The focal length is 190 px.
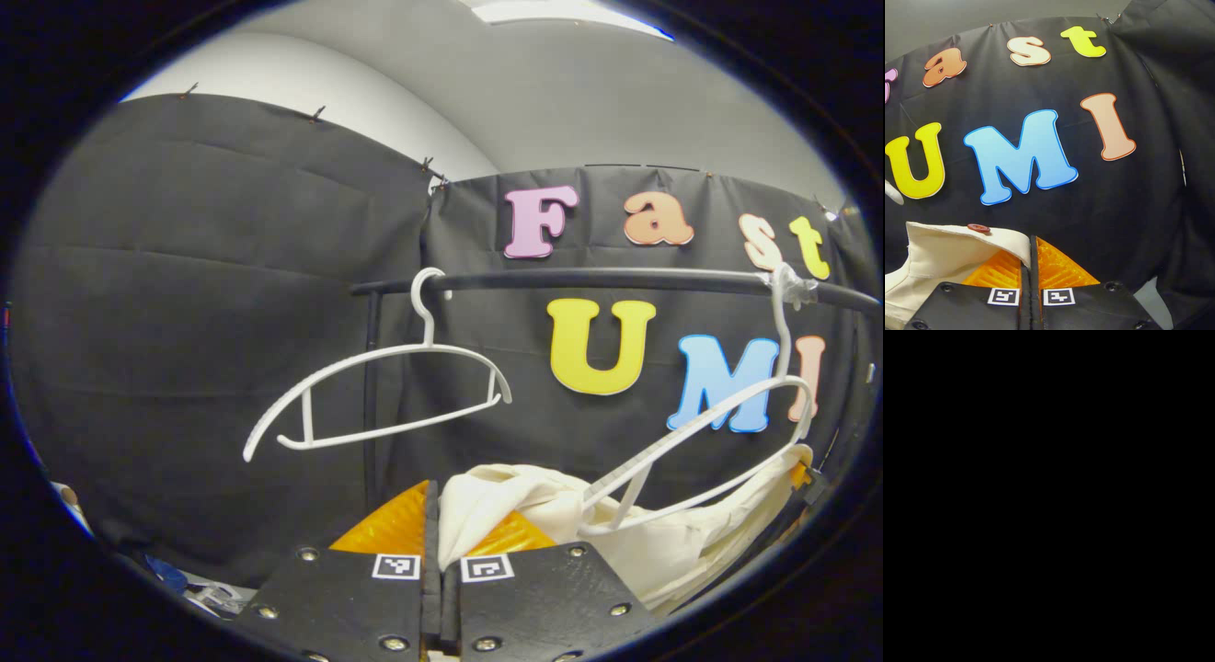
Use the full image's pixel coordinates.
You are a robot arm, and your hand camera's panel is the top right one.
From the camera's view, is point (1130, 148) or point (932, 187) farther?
point (1130, 148)

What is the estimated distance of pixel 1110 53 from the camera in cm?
70.3

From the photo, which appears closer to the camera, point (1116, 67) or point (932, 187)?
point (932, 187)

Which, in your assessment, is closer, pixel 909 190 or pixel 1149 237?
pixel 909 190

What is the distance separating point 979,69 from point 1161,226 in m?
1.159

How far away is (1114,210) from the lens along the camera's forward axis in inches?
25.92

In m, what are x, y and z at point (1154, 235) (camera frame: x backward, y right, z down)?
(-0.702, 0.509, 0.378)

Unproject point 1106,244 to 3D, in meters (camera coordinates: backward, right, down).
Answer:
(-0.660, 0.242, 0.374)

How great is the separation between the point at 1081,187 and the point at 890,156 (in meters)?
0.804

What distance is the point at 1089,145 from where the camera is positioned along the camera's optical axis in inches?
25.49

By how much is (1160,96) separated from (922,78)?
110.8 cm

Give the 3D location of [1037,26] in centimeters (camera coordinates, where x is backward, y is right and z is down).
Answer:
(-68.7, -3.9, -83.4)

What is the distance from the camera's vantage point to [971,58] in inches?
24.46

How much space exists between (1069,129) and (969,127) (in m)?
0.371

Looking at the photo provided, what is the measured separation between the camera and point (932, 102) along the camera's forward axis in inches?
23.12

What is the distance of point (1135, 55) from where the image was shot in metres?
0.684

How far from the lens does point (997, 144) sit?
1.976 ft

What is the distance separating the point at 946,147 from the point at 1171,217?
1062 mm

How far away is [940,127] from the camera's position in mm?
585

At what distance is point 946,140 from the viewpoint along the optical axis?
1.932ft

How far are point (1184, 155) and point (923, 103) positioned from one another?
3.785ft
